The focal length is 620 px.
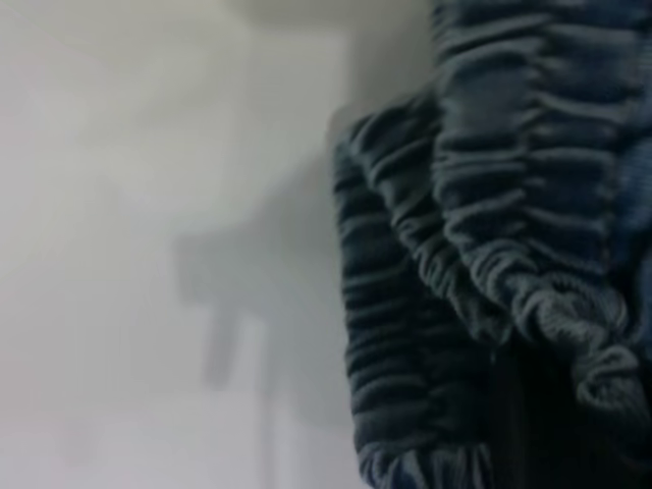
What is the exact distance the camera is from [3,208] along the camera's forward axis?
0.603 feet
